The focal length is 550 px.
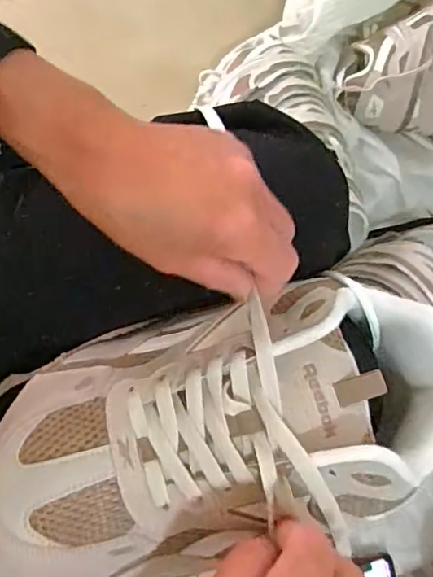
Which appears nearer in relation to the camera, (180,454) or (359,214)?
(180,454)

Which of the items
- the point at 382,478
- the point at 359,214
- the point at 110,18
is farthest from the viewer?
the point at 110,18

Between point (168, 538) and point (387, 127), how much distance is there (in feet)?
2.019

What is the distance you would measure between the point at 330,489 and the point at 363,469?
1.9 centimetres

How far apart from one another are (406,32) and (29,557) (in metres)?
0.675

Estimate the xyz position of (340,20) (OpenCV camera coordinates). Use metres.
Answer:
(0.159, -0.344, 0.665)

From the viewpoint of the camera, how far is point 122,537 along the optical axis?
0.279 m

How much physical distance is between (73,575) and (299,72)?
0.561m

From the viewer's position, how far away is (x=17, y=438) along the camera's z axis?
280 mm

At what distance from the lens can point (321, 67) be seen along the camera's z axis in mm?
697

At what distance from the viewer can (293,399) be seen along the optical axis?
0.926 ft

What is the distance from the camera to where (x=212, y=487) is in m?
0.276

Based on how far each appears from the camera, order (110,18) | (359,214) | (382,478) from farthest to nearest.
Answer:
(110,18), (359,214), (382,478)

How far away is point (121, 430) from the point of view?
0.918 ft

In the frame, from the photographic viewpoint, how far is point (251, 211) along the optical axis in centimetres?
22.5

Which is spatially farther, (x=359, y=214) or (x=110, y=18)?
(x=110, y=18)

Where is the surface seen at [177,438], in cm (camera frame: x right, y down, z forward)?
(-2.0, 6.9, 28.0)

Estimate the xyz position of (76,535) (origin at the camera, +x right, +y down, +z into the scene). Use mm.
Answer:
(-66, 110, 274)

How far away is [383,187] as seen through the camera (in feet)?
2.289

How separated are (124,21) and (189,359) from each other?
64.8cm

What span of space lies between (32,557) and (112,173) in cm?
18.1

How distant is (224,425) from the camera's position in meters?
0.278
